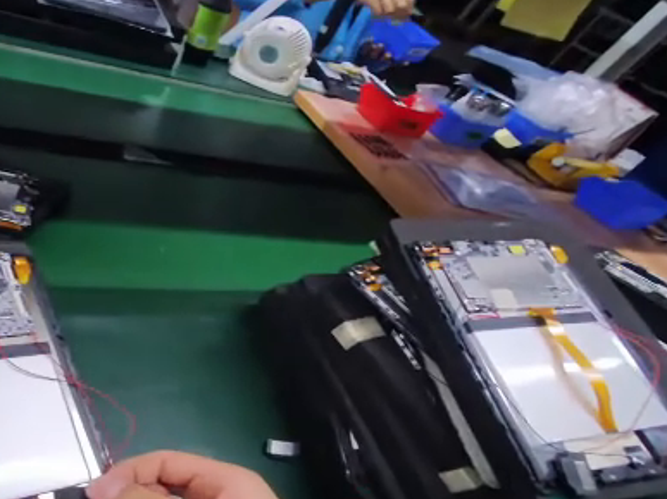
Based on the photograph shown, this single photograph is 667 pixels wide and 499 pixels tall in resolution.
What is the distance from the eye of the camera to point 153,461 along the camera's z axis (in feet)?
0.726

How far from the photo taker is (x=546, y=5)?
1128mm

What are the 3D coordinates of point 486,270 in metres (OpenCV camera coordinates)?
(0.096, 0.020, 0.381)

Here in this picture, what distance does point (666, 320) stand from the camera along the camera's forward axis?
1.542 ft

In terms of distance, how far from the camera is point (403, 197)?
0.879 metres

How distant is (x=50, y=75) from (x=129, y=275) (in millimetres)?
503

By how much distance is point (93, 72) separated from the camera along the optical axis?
85.7 cm

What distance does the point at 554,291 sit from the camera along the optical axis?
0.390 metres

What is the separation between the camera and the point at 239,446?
1.278ft

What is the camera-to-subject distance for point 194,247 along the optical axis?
56.2 cm

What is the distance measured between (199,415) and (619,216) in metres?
0.977

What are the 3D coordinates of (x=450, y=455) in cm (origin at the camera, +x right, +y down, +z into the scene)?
(7.4, 17.0, 33.6)

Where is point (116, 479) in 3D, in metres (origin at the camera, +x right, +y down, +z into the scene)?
(-0.089, 0.127, 0.195)

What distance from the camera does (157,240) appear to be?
54.8cm
